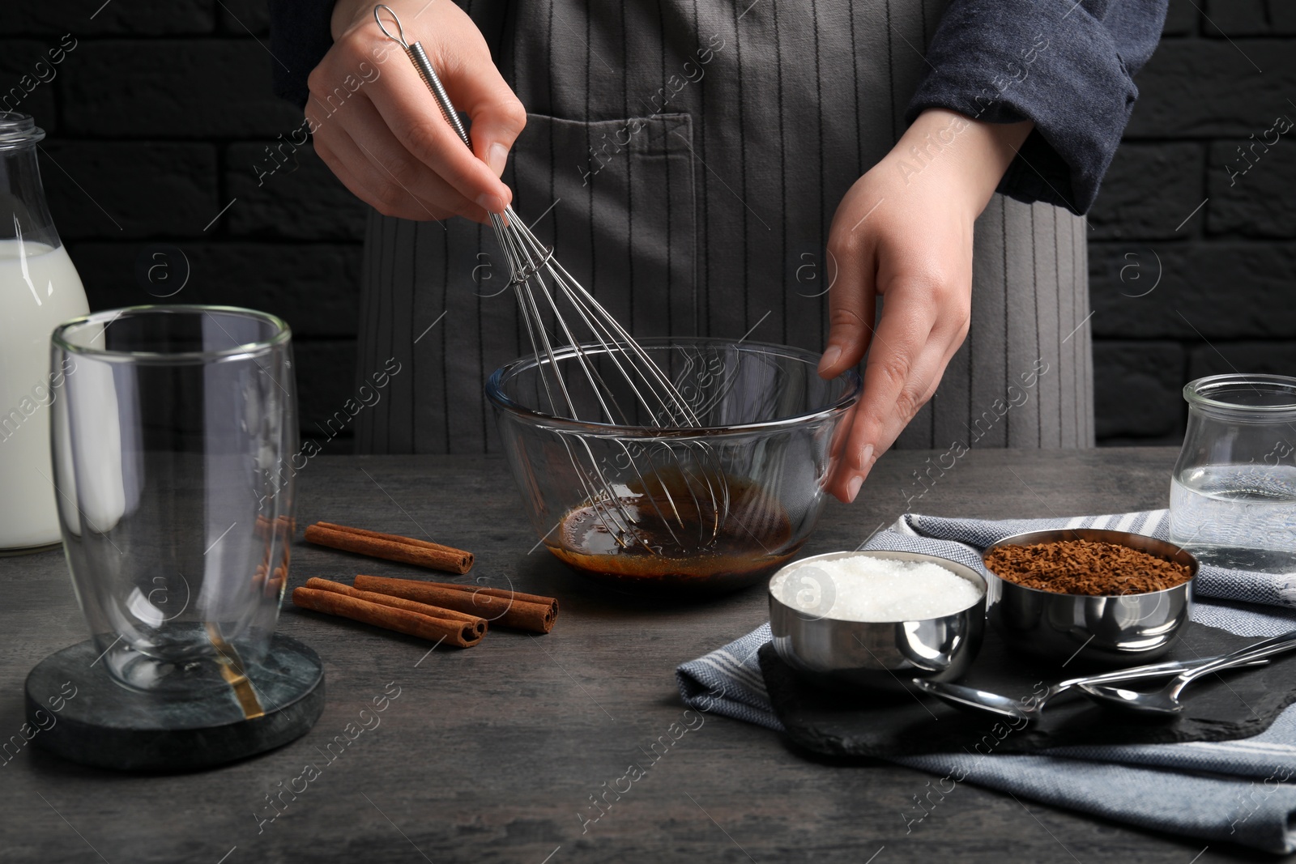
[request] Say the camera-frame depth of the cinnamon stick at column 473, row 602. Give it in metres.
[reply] About 0.737 metres
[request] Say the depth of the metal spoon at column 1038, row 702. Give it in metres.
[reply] About 0.634 metres
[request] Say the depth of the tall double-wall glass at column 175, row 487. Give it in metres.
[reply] About 0.614 metres
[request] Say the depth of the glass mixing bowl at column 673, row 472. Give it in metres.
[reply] About 0.747 metres
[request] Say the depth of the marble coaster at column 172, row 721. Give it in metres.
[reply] About 0.619 metres
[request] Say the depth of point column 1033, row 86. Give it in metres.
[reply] About 0.849 metres
